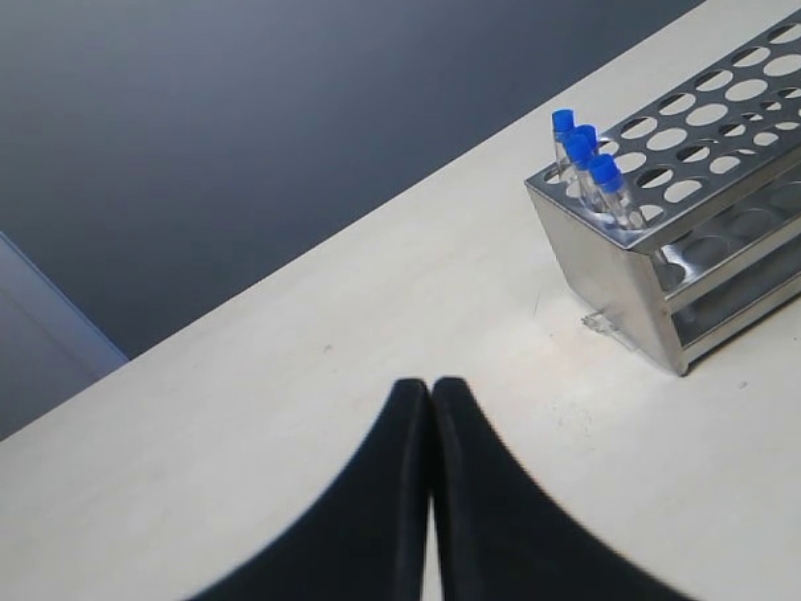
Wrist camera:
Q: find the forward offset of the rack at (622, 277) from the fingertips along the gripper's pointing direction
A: 21.0 cm.
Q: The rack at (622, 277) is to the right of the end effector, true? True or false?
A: True.
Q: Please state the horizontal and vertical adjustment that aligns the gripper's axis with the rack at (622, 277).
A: Right 10.2 cm and down 5.7 cm.
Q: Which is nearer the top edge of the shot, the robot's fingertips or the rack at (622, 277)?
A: The rack at (622, 277).
